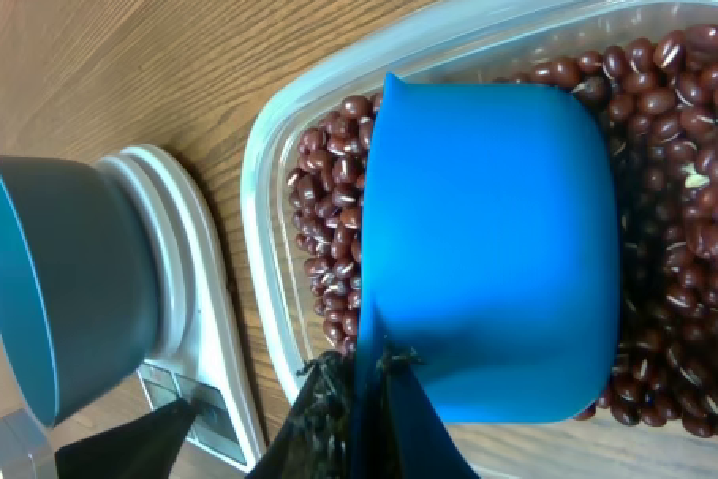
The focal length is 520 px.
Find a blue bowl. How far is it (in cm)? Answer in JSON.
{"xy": [60, 239], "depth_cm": 25.8}
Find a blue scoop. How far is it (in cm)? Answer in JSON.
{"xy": [489, 220], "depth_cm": 9.0}
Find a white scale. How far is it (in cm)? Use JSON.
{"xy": [190, 369], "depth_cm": 34.1}
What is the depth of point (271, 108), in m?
0.147
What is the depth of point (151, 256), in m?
0.301
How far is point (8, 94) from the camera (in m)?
0.631
